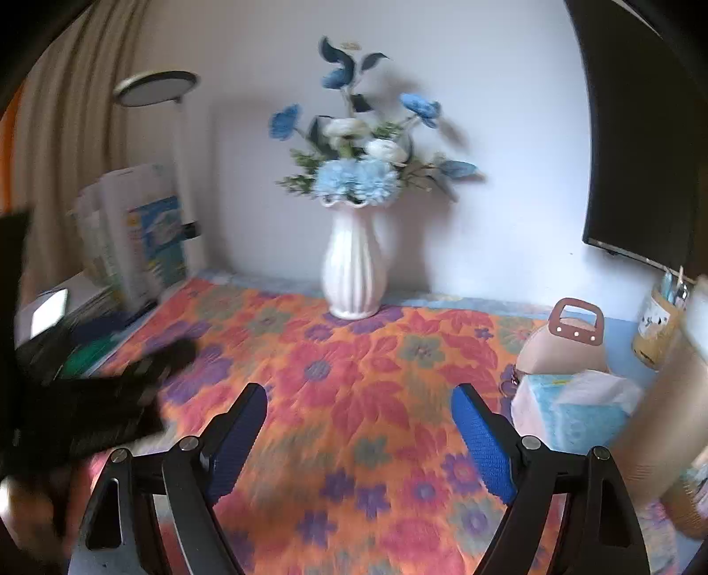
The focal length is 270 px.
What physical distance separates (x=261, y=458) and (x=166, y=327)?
308mm

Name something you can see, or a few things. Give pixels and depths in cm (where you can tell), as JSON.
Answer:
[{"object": "white ribbed vase", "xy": [351, 265], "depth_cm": 35.8}, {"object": "pink handled bag", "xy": [566, 345], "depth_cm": 23.3}, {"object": "blurred tan cylinder", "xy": [659, 411]}, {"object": "dark wall screen", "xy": [641, 132]}]

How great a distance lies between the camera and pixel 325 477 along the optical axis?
19.1 cm

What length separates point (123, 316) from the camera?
1.388 ft

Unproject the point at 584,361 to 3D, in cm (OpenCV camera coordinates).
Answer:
(25.3, 5.5, 22.1)

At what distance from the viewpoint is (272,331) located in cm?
37.2

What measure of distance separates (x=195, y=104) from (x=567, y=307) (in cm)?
74.0

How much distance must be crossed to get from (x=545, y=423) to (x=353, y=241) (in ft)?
0.987

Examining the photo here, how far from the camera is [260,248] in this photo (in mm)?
532

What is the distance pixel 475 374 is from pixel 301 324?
0.245 metres

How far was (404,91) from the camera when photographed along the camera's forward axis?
0.329 m

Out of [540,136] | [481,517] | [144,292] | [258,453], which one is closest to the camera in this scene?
[481,517]

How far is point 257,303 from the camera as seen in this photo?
439 millimetres

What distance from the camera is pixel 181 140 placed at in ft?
1.284

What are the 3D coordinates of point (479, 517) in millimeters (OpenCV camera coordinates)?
(95, 158, 149)

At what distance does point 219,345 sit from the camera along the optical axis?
342 millimetres

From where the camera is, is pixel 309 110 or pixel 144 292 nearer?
pixel 309 110

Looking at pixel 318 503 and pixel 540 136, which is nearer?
pixel 318 503
